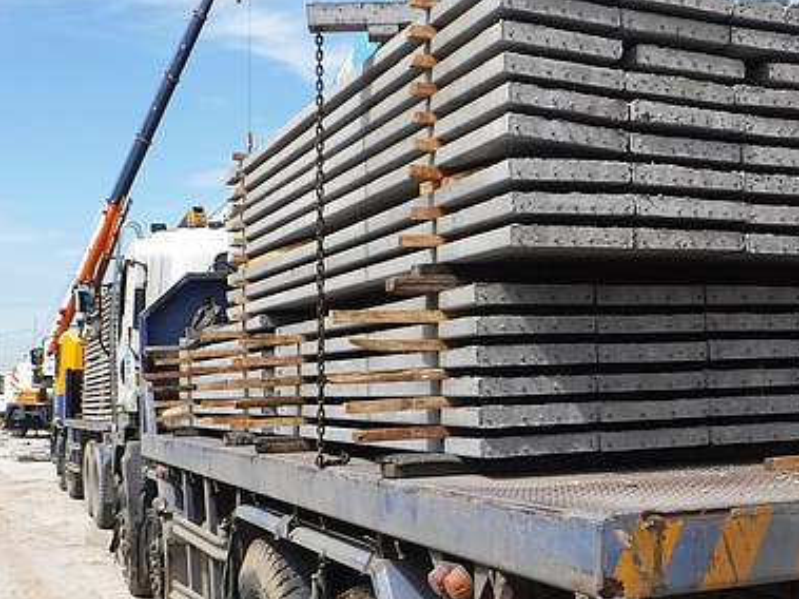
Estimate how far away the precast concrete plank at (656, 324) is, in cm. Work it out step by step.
Endpoints: (596, 325), (703, 323)
Real size ≈ 36.5 cm
Size in the image = √((703 - 596)² + (325 - 323)²) = 107 px
Focal length ≈ 1100 px
Depth = focal length × real size / size in the image = 1100 × 36.5 / 107 = 375.2 cm
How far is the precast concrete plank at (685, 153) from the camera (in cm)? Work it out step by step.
Endpoints: (629, 144), (741, 159)
Real size ≈ 37.2 cm
Size in the image = √((741 - 629)² + (159 - 144)²) = 113 px
Depth = focal length × real size / size in the image = 1100 × 37.2 / 113 = 362.1 cm
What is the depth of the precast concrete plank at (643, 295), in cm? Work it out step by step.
Endpoints: (595, 297), (703, 296)
Real size ≈ 36.9 cm
Size in the image = √((703 - 595)² + (297 - 296)²) = 108 px
Depth = focal length × real size / size in the image = 1100 × 36.9 / 108 = 375.8 cm
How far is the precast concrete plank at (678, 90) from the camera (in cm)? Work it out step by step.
Endpoints: (623, 82), (734, 97)
Real size ≈ 37.0 cm
Size in the image = √((734 - 623)² + (97 - 82)²) = 112 px
Depth = focal length × real size / size in the image = 1100 × 37.0 / 112 = 363.4 cm
